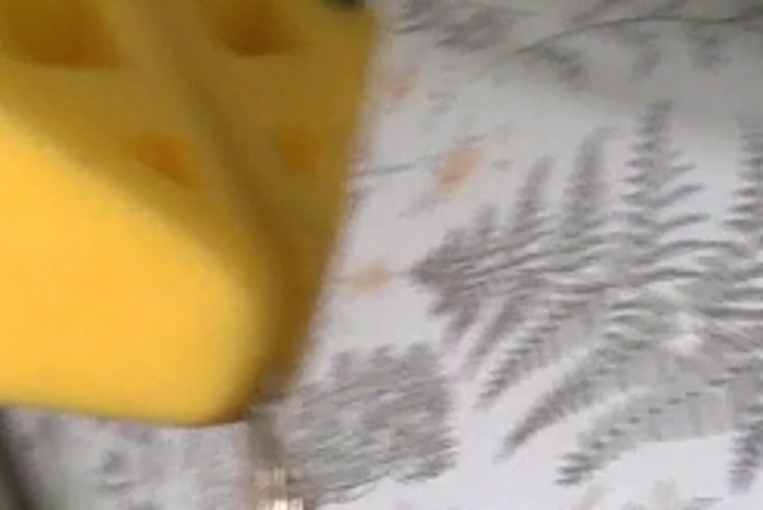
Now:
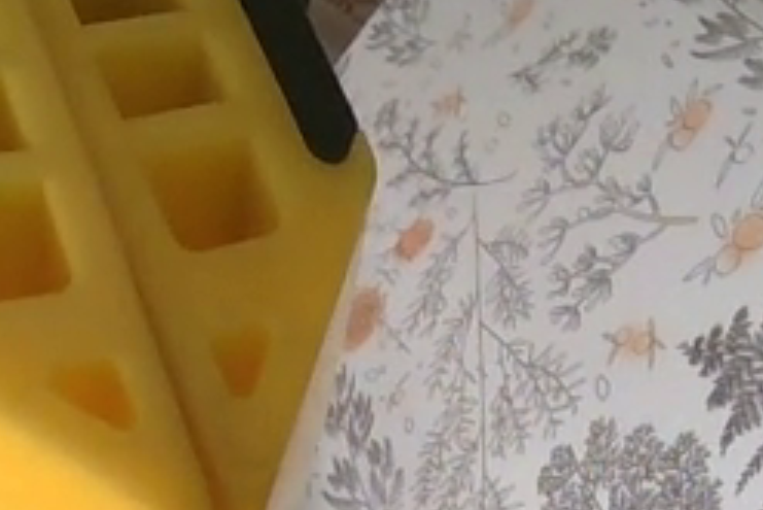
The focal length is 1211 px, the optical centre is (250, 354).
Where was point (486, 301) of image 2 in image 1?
hidden
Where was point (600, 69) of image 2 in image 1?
hidden
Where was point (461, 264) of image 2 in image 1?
hidden
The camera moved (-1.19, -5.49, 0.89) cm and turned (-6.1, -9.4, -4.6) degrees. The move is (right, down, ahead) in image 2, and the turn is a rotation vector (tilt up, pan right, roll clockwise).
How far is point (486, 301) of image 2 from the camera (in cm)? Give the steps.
Same point in image 1: hidden, so can't triangulate
Depth by eye ≈ 42.9 cm
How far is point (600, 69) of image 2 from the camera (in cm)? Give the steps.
Same point in image 1: hidden, so can't triangulate
Depth by eye ≈ 43.4 cm
